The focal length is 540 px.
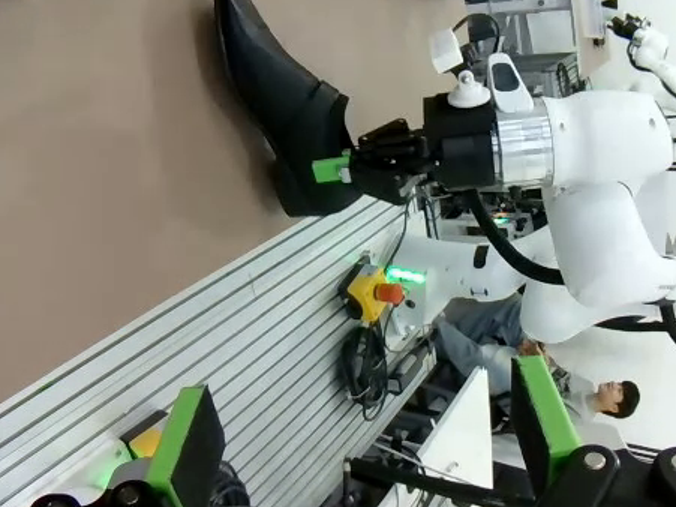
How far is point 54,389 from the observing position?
55.2 cm

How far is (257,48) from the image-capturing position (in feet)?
1.630

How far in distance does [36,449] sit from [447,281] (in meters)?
0.782

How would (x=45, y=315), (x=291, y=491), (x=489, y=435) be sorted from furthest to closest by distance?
(x=489, y=435) → (x=291, y=491) → (x=45, y=315)

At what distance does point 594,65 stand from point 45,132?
2707mm

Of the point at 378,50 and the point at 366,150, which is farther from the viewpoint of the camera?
the point at 378,50

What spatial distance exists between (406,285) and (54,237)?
0.777 meters

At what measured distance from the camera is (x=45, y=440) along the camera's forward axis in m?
0.540

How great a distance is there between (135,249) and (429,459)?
95.0 centimetres

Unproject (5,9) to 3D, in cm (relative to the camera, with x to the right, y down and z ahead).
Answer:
(-26.1, -18.5, 33.8)

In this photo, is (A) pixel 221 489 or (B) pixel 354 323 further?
(B) pixel 354 323

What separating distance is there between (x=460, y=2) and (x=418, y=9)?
200 mm

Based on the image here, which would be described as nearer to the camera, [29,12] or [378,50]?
[29,12]

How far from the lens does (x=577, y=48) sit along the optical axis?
7.136ft

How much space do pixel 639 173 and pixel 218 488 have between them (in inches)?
27.44

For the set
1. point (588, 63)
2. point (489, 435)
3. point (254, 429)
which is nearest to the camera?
point (254, 429)

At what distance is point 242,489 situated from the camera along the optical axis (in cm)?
78.2

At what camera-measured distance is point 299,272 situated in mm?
896

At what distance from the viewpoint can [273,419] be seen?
87.9 centimetres

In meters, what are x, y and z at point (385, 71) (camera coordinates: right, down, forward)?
(0.073, -0.279, 0.802)

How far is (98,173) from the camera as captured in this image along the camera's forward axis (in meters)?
0.435

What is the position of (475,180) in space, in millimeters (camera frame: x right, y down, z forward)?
(131, -68, 503)

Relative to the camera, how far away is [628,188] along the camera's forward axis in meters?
0.482
